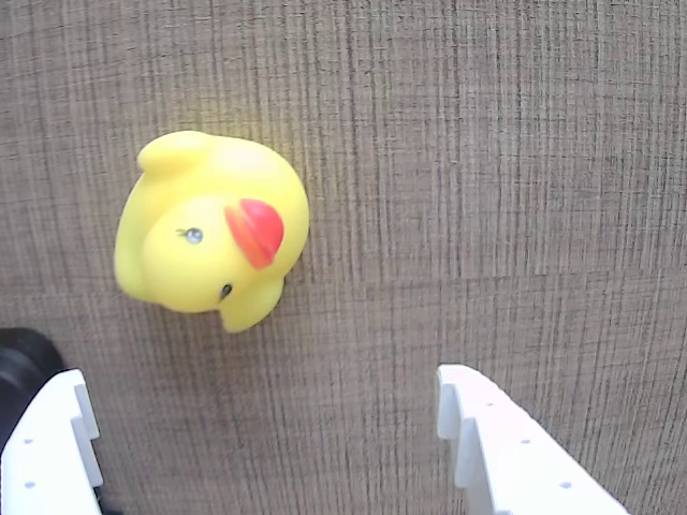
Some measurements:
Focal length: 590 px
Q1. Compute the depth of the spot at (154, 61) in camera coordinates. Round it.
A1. 4 in

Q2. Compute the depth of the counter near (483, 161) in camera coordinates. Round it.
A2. 5 in

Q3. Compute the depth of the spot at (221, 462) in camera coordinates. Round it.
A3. 6 in

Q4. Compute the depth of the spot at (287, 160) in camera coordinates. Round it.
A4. 5 in

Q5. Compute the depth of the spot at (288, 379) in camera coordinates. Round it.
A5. 5 in

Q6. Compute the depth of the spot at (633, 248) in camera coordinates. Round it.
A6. 5 in

